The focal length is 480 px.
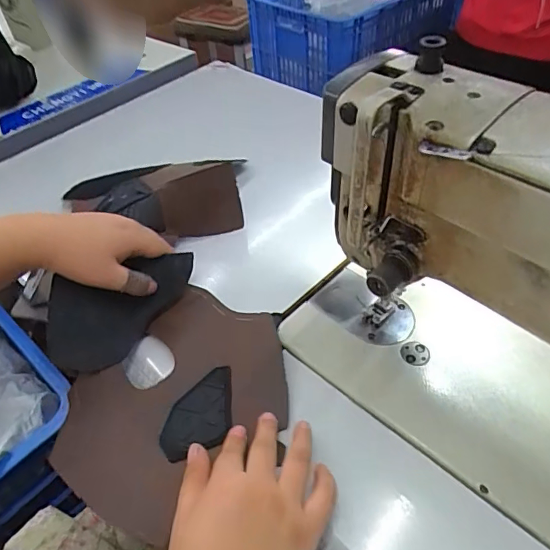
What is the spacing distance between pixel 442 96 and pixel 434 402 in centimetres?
24.2

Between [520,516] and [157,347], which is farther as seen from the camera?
[157,347]

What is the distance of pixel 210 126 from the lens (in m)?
1.017

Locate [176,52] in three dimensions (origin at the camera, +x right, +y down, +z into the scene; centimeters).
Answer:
(-18.0, -40.7, 87.2)

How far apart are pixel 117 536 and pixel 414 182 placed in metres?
0.451

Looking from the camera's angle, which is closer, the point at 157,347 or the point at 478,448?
the point at 478,448

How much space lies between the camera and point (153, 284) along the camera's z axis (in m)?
0.451

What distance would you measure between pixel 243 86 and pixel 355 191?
63.5 centimetres

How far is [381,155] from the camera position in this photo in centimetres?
29.6

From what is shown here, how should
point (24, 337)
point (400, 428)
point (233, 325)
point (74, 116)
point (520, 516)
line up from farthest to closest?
point (74, 116), point (24, 337), point (233, 325), point (400, 428), point (520, 516)

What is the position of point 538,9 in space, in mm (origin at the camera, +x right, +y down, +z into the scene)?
(590, -595, 1069)

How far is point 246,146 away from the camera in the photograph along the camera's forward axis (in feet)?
3.338

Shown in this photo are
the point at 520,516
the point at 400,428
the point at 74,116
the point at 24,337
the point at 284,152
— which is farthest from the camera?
the point at 284,152

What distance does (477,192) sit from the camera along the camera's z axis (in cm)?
25.6

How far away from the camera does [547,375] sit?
0.398 metres

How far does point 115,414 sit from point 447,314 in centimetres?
31.8

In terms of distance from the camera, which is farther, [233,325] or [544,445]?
[233,325]

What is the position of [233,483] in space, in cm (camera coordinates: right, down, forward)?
(-2.7, 13.4, 30.5)

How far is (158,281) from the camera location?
1.514 feet

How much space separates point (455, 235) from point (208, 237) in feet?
1.027

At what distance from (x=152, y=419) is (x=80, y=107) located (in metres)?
0.550

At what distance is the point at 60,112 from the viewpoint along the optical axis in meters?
0.737

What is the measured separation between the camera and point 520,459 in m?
0.358
